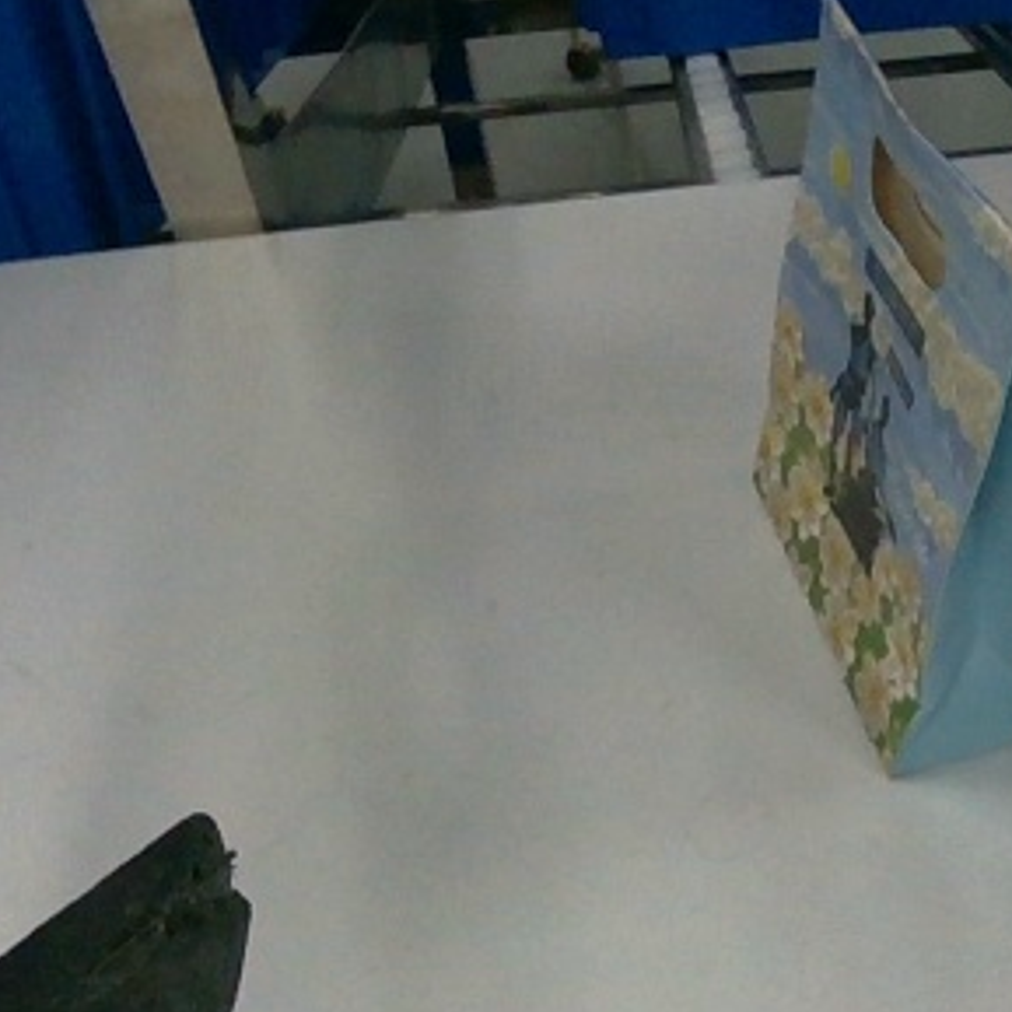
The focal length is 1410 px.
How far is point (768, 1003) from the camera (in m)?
0.32
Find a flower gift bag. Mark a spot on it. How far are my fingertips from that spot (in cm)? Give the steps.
Where the fingertips would meet: pixel (804, 863), depth ≈ 10.1 cm
Flower gift bag: pixel (919, 442), depth ≈ 31.7 cm
Forward = object depth - fingertip depth = 31.7 - 10.1 = 21.6 cm
Right of the fingertips ≈ 4.5 cm
Down from the fingertips ≈ -4.6 cm
Straight-line distance = sqrt(forward^2 + right^2 + down^2) = sqrt(21.6^2 + 4.5^2 + (-4.6)^2) = 22.5 cm
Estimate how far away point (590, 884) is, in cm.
34.6
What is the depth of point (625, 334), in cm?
50.8
